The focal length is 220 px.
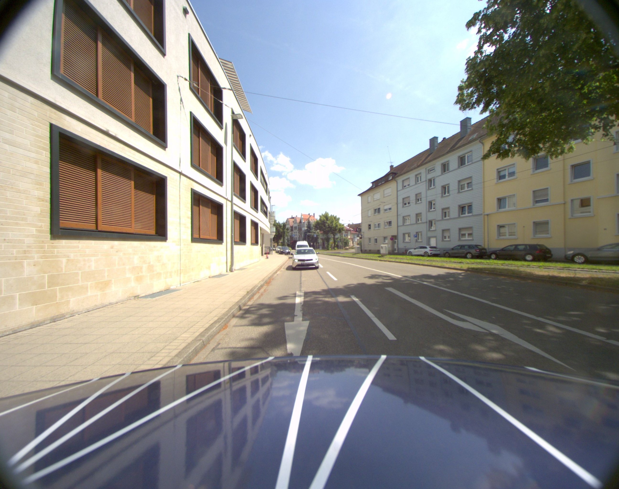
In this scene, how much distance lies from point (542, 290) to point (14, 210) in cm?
1246

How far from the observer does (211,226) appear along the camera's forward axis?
1074 cm

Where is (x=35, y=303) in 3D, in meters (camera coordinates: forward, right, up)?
(3.84, -4.86, -0.99)

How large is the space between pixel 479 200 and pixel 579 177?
7.34 metres

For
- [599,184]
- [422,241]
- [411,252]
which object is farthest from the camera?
[422,241]

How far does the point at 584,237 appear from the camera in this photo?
17659 mm

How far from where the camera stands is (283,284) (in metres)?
9.55

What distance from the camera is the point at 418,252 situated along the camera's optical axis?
28.2 meters

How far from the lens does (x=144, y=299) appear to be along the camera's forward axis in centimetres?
620

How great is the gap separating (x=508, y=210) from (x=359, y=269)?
785 inches

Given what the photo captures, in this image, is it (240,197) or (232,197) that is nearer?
(232,197)

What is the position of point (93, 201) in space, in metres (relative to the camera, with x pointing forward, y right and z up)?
(4.98, -4.97, 1.03)

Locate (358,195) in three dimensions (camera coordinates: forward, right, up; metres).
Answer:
(50.92, 11.27, 12.11)

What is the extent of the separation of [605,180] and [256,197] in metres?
27.4

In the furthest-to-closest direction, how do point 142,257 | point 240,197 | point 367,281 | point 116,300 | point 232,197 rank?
point 240,197, point 232,197, point 367,281, point 142,257, point 116,300

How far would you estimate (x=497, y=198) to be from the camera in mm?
23384

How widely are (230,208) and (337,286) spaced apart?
291 inches

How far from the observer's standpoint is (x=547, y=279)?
25.2ft

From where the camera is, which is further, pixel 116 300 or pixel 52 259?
pixel 116 300

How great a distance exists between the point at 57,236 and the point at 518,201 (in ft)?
102

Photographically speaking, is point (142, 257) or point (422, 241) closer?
point (142, 257)

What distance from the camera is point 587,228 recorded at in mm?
17483

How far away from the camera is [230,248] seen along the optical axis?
12.4 m
